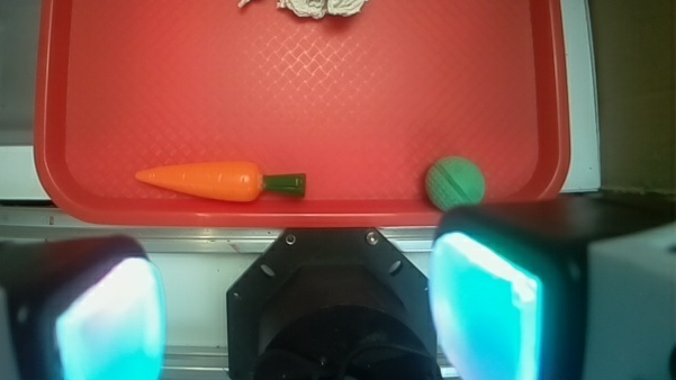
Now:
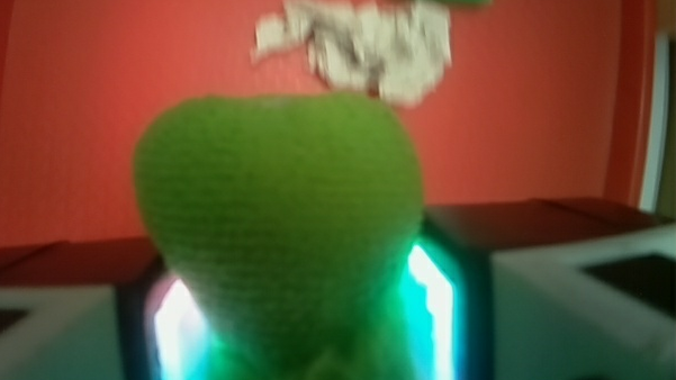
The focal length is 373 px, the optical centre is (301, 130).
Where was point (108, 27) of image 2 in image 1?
[139, 1]
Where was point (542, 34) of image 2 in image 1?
out of view
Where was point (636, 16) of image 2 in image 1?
out of view
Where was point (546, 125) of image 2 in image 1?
[470, 27]
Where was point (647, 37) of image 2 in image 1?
out of view
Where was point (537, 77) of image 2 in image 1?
out of view
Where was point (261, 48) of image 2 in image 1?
out of view
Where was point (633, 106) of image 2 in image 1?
[542, 1]
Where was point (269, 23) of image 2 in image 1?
out of view
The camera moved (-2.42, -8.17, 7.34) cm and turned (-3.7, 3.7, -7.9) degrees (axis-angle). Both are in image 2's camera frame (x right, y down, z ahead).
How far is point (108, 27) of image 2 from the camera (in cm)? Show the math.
In image 1: (139, 1)
Lens distortion: small
Without the rotation = (139, 1) rotated by (3.7, -3.7, 7.9) degrees = (127, -55)
Shift in y = -55 - 27 = -82 px
Pixels from centre = -55 - 130 = -185 px
Depth = (focal length * move down - pixels from centre * move ahead) / shift = (373 * (-8.17) - (-185) * 7.34) / (-82) = (-3047.41 - (-1357.9)) / (-82) = -1689.51 / (-82) = 20.6 cm
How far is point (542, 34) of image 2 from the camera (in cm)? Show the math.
In image 1: out of view, so can't triangulate
Depth ≈ 22.4 cm
